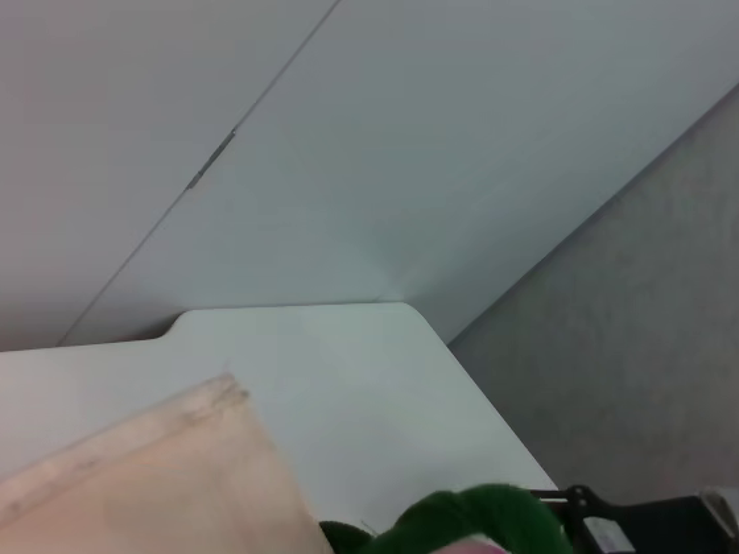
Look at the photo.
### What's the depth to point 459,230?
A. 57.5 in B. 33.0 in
B. 33.0 in

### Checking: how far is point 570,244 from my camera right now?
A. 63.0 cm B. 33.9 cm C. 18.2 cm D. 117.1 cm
D. 117.1 cm

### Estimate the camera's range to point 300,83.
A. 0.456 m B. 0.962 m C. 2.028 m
A. 0.456 m

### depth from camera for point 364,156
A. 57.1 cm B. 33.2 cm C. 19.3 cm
A. 57.1 cm

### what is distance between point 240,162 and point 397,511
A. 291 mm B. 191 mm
A. 291 mm

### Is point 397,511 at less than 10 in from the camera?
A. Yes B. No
B. No

